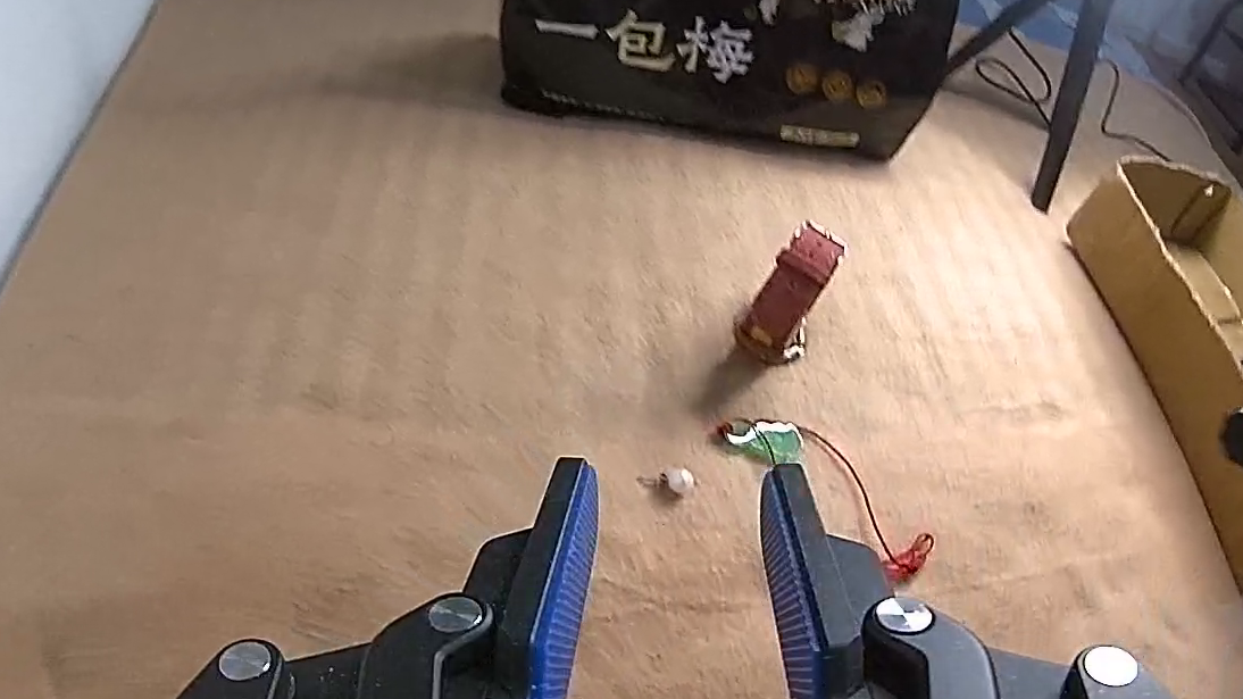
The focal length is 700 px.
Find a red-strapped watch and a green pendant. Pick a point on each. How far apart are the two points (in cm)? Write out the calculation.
Red-strapped watch: pixel (792, 299), depth ≈ 25.6 cm
Green pendant: pixel (764, 441), depth ≈ 26.5 cm
Offset across the image ≈ 5.5 cm
Depth offset = 26.5 − 25.6 = 0.9 cm
Total distance = √(offset across the image² + depth offset²) = √(5.5² + 0.9²) = 5.6 cm
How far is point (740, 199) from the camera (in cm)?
35.0
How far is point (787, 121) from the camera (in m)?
0.371
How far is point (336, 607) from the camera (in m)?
0.190
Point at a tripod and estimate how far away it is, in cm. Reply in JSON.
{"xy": [1070, 123], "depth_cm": 40.0}
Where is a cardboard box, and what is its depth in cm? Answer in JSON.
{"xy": [1173, 362], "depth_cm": 30.9}
